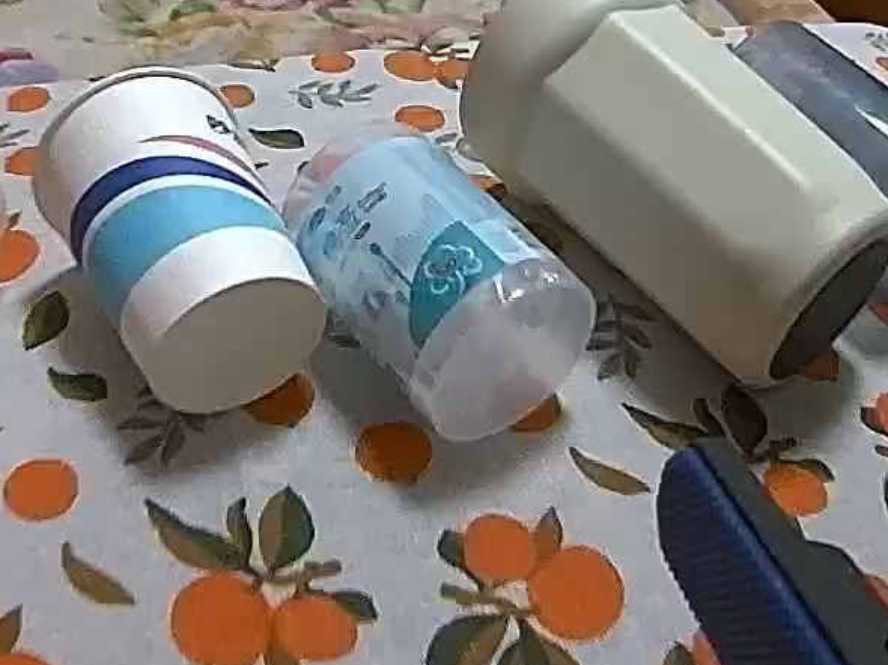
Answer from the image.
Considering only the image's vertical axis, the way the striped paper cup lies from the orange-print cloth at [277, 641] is up.
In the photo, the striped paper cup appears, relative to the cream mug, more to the left.
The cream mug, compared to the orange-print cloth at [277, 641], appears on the right side in the image.
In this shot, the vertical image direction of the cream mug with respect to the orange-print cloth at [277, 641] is up.
